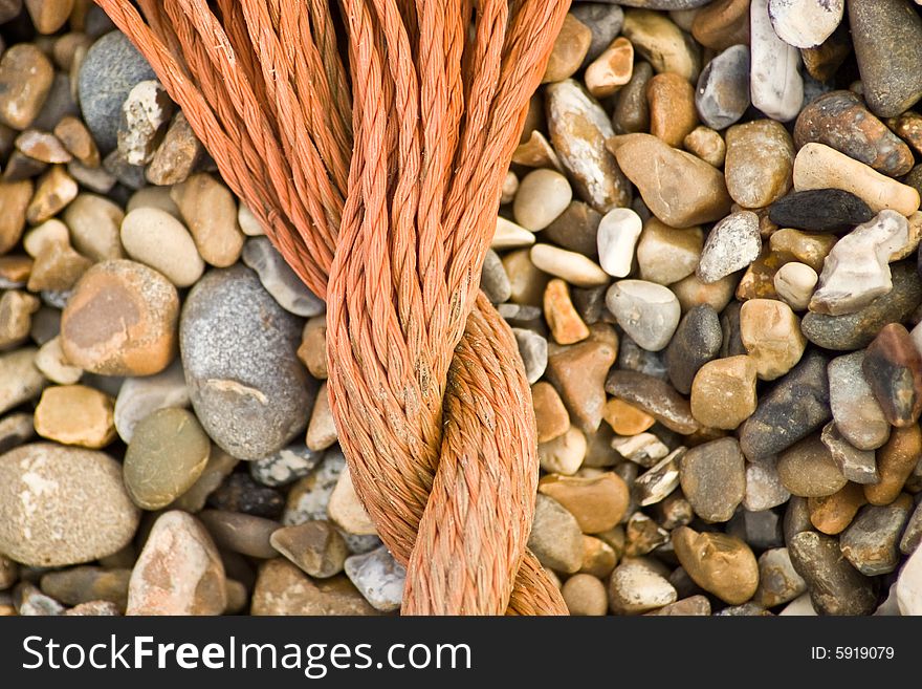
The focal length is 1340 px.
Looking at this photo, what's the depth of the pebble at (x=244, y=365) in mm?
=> approx. 471 mm
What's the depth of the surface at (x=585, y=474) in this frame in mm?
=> approx. 484 mm
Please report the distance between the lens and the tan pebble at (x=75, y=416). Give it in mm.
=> approx. 483 mm
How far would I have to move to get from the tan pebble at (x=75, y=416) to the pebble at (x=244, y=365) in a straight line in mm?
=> approx. 67 mm
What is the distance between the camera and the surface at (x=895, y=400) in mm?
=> approx. 434 mm
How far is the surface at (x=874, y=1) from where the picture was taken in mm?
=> approx. 452 mm
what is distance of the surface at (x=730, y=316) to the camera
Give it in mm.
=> approx. 473 mm
